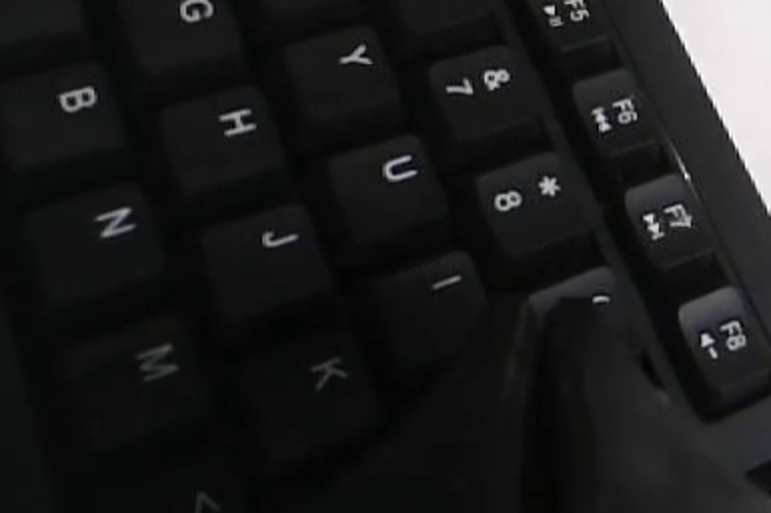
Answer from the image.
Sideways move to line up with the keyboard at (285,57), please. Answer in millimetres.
36 millimetres left

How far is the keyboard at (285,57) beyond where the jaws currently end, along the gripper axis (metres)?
Approximately 0.039 metres

